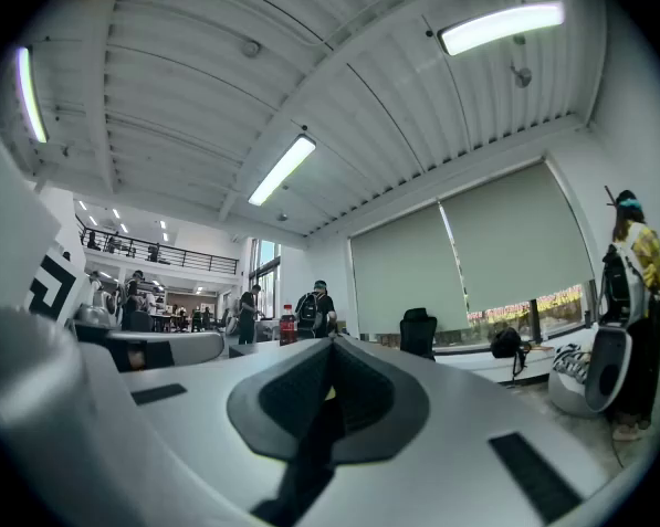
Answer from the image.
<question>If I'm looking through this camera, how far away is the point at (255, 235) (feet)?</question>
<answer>9.9 ft</answer>
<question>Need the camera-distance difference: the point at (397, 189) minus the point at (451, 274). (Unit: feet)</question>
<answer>1.4 ft</answer>
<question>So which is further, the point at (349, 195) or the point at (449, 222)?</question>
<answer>The point at (349, 195)</answer>
